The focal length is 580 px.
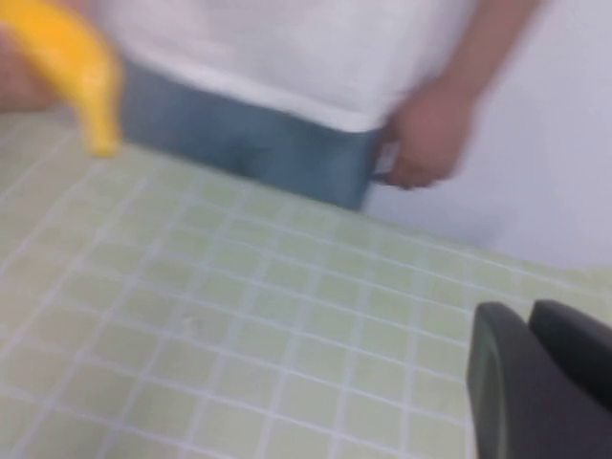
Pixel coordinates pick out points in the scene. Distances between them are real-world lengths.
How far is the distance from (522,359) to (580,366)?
1.3cm

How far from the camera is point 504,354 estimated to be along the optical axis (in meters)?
0.092

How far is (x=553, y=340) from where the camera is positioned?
0.332ft

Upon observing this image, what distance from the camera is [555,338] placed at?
103mm

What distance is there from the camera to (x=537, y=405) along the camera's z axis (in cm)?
7.4

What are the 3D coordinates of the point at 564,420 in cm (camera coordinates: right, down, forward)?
(3.1, 2.1, 6.9)

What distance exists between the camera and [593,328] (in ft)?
0.332

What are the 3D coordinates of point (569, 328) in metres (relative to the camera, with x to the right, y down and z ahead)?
(0.047, 0.015, 0.103)

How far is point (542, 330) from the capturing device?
0.106 metres

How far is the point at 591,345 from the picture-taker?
0.096m

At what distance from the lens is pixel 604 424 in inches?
2.69

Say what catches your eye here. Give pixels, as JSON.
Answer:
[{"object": "person", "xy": [288, 58]}]

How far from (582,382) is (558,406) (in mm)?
16
